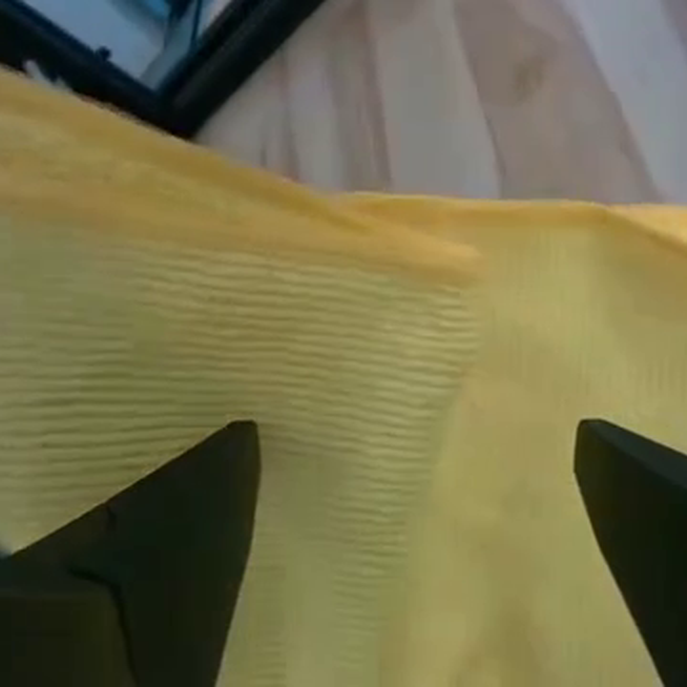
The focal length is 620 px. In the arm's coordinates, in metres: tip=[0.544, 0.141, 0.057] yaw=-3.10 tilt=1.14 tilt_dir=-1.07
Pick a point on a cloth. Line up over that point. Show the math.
Cloth: at (62, 292)
Going straight down, the gripper lands at: (594, 522)
Error right in the picture ≈ -0.026 m
Error up in the picture ≈ 0.016 m
Picture right, in the arm's axes = (cos(yaw), sin(yaw)) = (cos(-3.10), sin(-3.10)) = (-0.999, -0.042)
Picture up, in the arm's axes = (-sin(yaw), cos(yaw)) = (0.042, -0.999)
Move = error right · picture right + error up · picture up = -0.026 · (-0.999, -0.042) + 0.016 · (0.042, -0.999) = (0.027, -0.015) m
Target = tip + move = (0.544, 0.141) + (0.027, -0.015) = (0.571, 0.126) m
Length of the move = √(0.027² + (-0.015)²) = 0.031 m
Lined up to begin with (within 0.02 m)? 0.031 ≥ 0.02, so no
